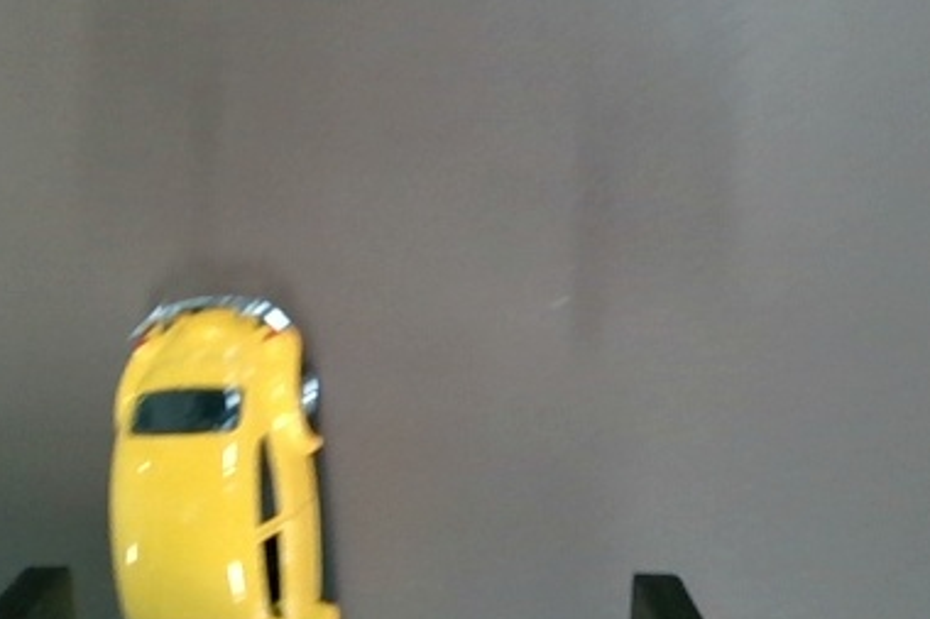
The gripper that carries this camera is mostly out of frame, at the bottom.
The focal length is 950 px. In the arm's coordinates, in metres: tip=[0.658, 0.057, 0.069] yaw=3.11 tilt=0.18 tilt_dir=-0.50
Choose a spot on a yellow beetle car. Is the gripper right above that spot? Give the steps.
Yellow beetle car: at (214, 490)
Spot straight below the gripper: (425, 481)
Error right in the image: about -0.041 m
Error up in the image: about 0.007 m
Image right, in the arm's axes = (cos(yaw), sin(yaw)) = (cos(3.11), sin(3.11)) = (-1.000, 0.032)
Image up, in the arm's axes = (-sin(yaw), cos(yaw)) = (-0.032, -1.000)
Move = error right * image right + error up * image up = -0.041 * (-1.000, 0.032) + 0.007 * (-0.032, -1.000) = (0.041, -0.008) m
Target = tip + move = (0.658, 0.057) + (0.041, -0.008) = (0.699, 0.049) m
Distance to move = sqrt(0.041^2 + (-0.008)^2) = 0.042 m
Lined up (within 0.02 m)? 0.042 >= 0.02, so no
